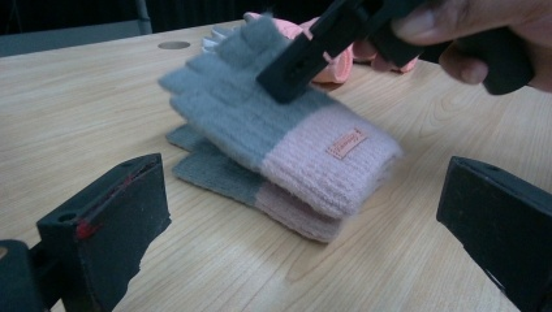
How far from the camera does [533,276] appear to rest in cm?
6.3

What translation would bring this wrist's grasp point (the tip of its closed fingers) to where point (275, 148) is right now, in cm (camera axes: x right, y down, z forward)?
(-1.0, -1.2, 4.1)

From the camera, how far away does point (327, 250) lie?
15.2 cm

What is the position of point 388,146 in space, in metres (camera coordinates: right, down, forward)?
(0.065, -0.006, 0.164)

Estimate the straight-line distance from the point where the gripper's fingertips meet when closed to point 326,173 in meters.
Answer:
0.037

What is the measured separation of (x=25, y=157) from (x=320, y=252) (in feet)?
0.720

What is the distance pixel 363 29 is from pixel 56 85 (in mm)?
334

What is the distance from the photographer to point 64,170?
0.640ft

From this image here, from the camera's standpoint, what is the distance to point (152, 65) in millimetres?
373

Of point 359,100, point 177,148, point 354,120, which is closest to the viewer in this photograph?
point 354,120

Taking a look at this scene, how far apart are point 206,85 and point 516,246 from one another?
17.0 cm

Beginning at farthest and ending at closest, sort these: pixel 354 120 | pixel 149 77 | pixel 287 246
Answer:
pixel 149 77
pixel 354 120
pixel 287 246

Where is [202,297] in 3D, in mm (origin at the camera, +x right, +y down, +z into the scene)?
(-34, 65, 129)

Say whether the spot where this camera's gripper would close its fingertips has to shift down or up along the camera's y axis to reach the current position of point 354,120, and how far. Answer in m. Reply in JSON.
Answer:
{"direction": "up", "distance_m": 0.030}

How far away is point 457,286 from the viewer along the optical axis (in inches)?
5.48

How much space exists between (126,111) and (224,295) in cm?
21.0

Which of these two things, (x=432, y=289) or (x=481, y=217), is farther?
(x=432, y=289)

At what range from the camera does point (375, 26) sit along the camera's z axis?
12.9cm

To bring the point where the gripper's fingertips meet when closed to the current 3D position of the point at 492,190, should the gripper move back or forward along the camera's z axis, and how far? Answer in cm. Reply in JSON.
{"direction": "back", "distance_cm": 4.1}

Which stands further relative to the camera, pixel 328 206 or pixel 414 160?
pixel 414 160

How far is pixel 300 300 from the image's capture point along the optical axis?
0.426ft

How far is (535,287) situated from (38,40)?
177.7 centimetres

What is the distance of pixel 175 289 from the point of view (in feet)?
0.432

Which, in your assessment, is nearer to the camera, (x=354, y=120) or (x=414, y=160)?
(x=354, y=120)

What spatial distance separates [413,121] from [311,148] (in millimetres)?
170

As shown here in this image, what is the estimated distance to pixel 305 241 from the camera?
157mm

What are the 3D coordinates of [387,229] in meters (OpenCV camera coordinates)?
(0.065, 0.043, 0.166)
